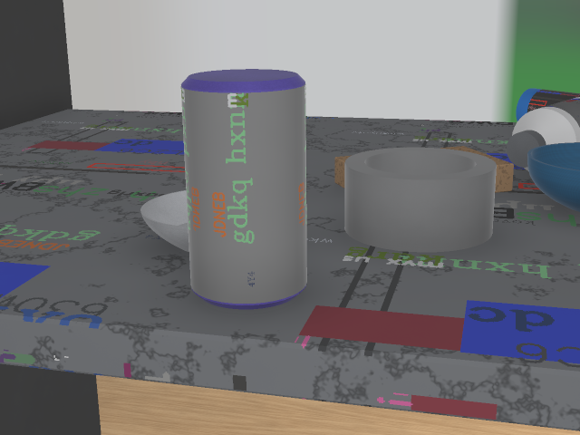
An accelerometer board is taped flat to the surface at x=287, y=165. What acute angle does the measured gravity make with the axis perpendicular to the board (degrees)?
~90 degrees
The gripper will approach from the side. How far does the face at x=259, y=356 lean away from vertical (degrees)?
~0 degrees
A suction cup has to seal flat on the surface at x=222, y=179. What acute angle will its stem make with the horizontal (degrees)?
~0 degrees
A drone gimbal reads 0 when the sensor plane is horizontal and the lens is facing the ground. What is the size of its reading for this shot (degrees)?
~74 degrees
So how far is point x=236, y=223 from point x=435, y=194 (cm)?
~15.3 cm
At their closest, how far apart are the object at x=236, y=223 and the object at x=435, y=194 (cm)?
~7.6 cm
